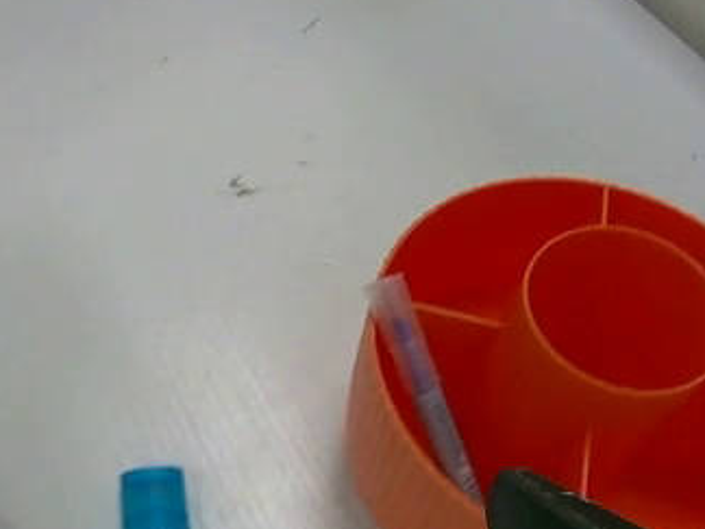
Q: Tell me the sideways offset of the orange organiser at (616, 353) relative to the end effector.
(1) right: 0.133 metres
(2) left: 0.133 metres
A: (1)
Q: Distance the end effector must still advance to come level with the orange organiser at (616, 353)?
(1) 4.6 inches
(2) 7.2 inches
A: (1)
